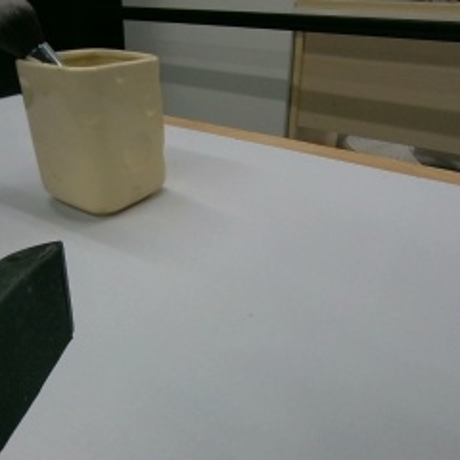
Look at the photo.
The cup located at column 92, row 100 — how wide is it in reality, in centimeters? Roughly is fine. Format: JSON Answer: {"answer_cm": 10}
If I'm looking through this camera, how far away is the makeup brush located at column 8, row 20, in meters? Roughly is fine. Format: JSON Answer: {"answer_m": 0.28}
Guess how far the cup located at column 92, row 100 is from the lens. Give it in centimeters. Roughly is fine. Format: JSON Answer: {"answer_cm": 27}
